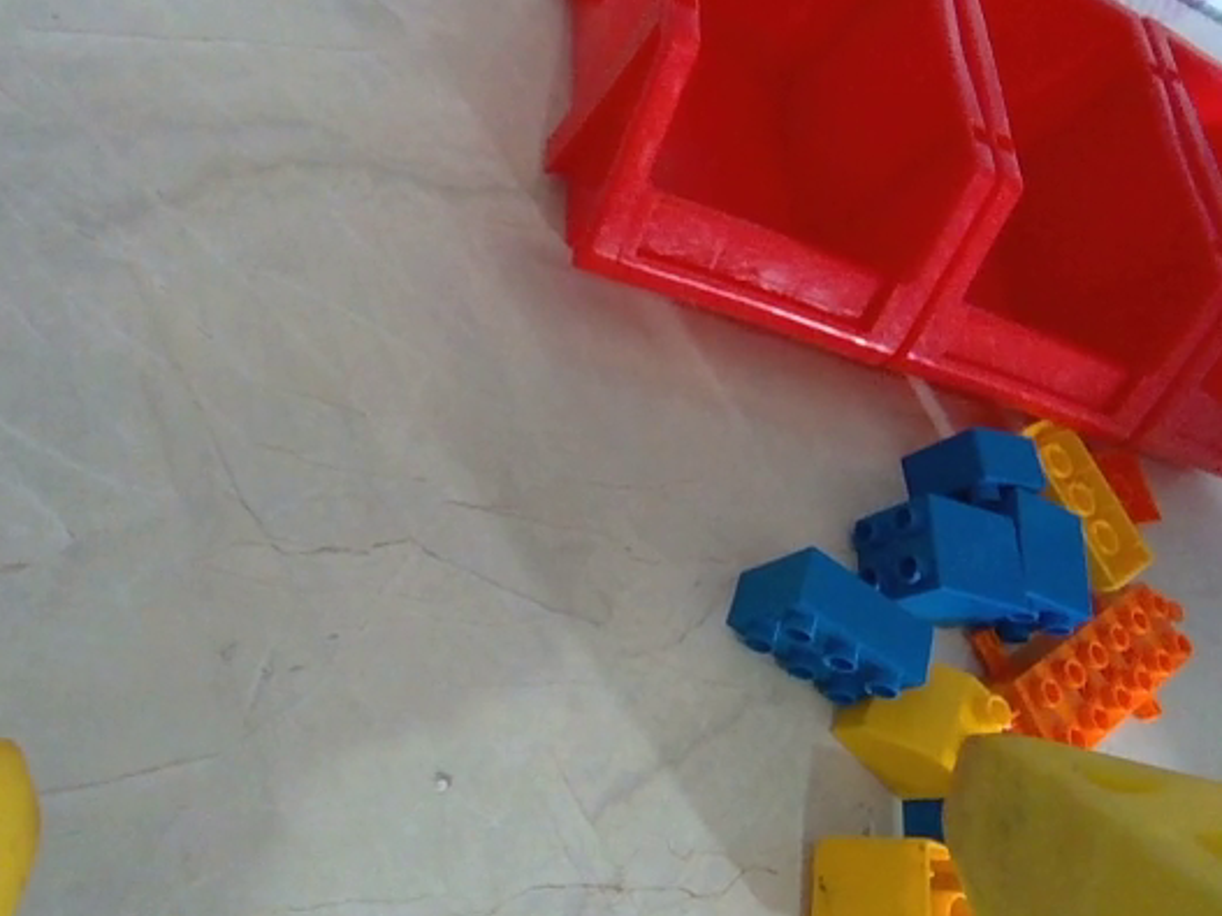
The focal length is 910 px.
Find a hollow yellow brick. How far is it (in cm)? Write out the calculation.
Location: (907, 736)
Endpoints: (874, 771), (966, 673)
Apparent span = √((966 - 874)² + (771 - 673)²) = 134 px
Physical span ≈ 4.0 cm
Distance from the camera = focal length × physical span / apparent span = 910 × 4.0 / 134 = 27.2 cm
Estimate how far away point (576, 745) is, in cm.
23.9
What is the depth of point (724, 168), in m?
0.35
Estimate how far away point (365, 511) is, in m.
0.24
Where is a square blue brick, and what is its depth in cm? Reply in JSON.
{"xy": [805, 613], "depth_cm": 25.0}
